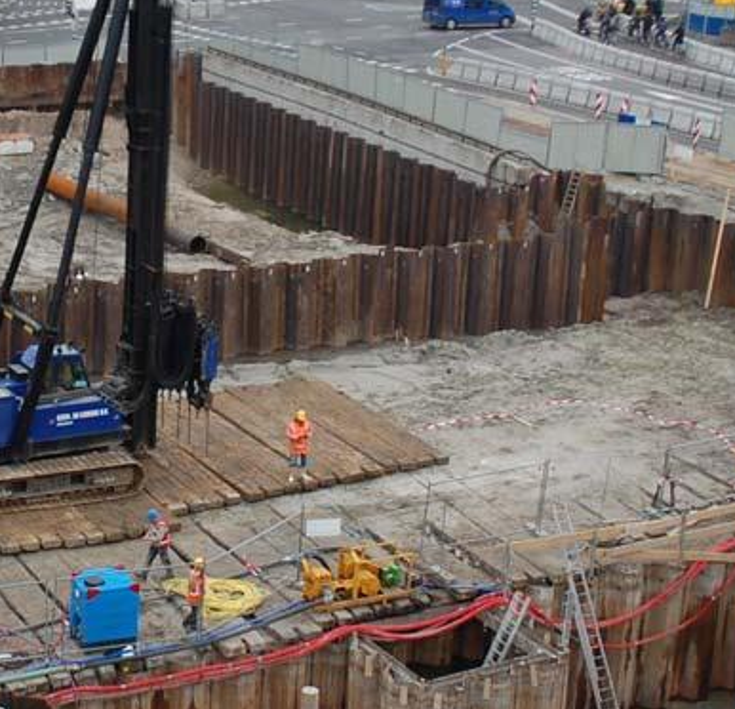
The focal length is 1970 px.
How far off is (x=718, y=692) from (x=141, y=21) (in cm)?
1265

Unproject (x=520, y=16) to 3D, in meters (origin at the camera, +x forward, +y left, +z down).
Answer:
(75.48, -5.92, -13.07)

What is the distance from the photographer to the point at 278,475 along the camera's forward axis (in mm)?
29249

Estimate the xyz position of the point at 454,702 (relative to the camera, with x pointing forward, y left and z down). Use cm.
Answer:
(2395, -105, 418)

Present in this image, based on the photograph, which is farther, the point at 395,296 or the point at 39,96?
the point at 39,96

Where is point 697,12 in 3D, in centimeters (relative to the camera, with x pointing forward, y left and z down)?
(6966, -1184, -1226)

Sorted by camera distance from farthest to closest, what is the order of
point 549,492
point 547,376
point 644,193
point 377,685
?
point 644,193
point 547,376
point 549,492
point 377,685

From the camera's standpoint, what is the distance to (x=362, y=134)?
49.9 m

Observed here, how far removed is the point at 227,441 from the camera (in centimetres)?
3054

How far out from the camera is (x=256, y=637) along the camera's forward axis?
2464 centimetres

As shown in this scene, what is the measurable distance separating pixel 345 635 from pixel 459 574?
94.2 inches

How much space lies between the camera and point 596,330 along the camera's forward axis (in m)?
36.9

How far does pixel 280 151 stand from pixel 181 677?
29.5 metres

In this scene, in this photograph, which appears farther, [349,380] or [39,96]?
[39,96]

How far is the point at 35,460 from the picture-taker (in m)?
28.0

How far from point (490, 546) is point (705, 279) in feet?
42.4

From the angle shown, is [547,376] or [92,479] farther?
[547,376]

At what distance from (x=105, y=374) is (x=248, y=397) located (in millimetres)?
2841

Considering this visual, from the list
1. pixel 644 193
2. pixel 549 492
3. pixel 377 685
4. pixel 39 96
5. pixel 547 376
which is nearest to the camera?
pixel 377 685

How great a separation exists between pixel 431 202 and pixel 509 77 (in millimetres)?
13565

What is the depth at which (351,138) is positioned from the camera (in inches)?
1917

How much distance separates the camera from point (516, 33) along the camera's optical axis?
71804mm

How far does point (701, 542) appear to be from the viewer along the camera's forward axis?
2747 cm
